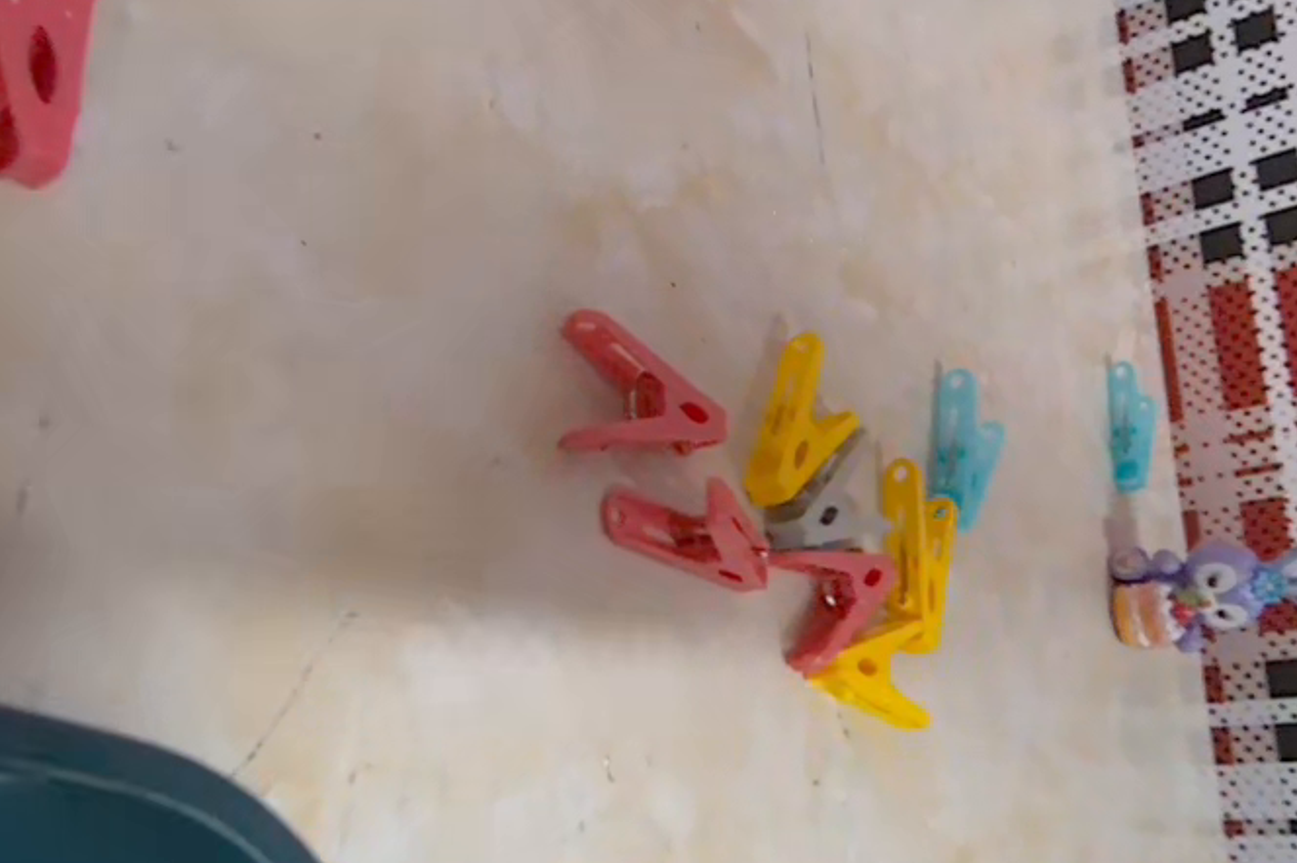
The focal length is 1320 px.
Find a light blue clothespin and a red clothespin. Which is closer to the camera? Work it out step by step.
Light blue clothespin: at (969, 442), depth ≈ 46.2 cm
Red clothespin: at (20, 18), depth ≈ 20.1 cm
Comparison: 20.1 < 46.2
Answer: red clothespin
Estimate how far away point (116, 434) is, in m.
0.215
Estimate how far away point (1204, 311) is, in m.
0.737
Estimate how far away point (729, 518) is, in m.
0.316
